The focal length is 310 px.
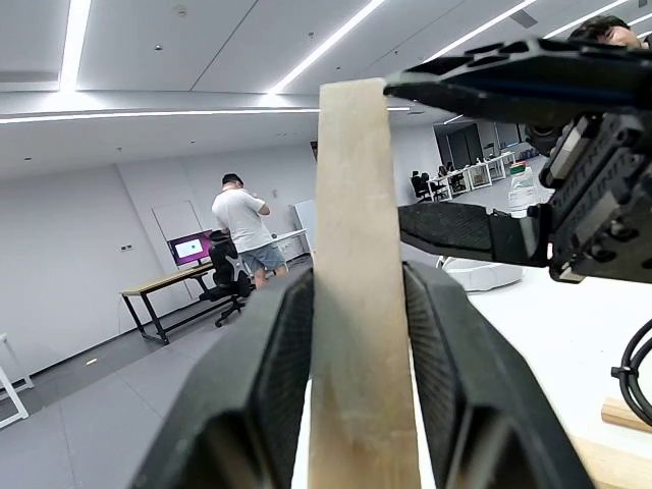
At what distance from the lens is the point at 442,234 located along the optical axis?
15.4 centimetres

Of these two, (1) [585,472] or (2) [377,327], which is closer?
(1) [585,472]

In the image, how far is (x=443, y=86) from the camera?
0.105m

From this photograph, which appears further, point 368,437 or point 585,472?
point 368,437

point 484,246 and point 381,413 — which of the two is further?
point 484,246

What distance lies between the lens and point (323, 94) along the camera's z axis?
0.381 ft

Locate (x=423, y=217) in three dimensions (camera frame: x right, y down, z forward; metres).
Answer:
(0.043, -0.022, 0.156)

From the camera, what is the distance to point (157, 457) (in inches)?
1.76

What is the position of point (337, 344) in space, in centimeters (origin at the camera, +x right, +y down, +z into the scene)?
(0.0, 2.4, 8.7)

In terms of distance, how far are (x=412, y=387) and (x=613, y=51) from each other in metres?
0.126

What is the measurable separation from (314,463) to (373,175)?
0.086m

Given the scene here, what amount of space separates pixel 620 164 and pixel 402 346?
0.112 metres

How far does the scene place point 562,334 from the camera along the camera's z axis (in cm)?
43.3

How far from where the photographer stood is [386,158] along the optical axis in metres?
0.105

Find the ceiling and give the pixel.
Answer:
(203, 50)

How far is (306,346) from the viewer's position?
82 mm

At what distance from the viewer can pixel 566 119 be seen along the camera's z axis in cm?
10.4

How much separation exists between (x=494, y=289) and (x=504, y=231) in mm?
544
